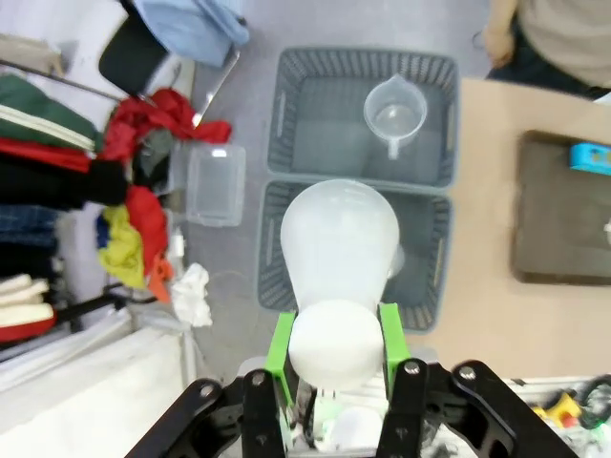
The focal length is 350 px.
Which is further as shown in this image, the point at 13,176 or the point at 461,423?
the point at 13,176

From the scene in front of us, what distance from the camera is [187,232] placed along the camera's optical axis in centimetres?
173.9

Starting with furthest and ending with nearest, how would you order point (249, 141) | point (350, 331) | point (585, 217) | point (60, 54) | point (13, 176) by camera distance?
point (60, 54) → point (249, 141) → point (13, 176) → point (585, 217) → point (350, 331)

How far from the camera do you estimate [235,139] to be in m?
1.642

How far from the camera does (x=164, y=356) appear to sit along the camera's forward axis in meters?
1.625

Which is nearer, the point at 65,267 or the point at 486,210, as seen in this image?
the point at 486,210

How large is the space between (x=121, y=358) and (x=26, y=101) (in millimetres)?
1206

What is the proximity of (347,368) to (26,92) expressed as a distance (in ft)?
3.847

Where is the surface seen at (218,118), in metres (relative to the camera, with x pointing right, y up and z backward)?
(-0.460, 0.591, -1.659)

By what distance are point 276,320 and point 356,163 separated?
1176mm

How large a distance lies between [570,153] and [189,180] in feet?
5.331

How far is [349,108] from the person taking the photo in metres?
0.634

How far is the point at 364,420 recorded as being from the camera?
2.560 feet

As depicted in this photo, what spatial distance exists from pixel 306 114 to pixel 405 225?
0.286m

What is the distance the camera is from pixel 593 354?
0.548m

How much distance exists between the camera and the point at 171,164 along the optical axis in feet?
5.207

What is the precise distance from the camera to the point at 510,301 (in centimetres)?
59.4

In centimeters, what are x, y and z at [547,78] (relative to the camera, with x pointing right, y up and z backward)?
(56.4, 36.9, -62.2)

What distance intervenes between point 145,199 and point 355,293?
5.380 ft

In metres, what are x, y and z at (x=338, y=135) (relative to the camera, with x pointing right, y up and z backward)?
(0.057, 0.189, -0.643)

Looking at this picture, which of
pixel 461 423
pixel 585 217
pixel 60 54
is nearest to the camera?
pixel 461 423

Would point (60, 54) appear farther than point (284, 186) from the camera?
Yes

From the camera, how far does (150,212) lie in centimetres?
155.3
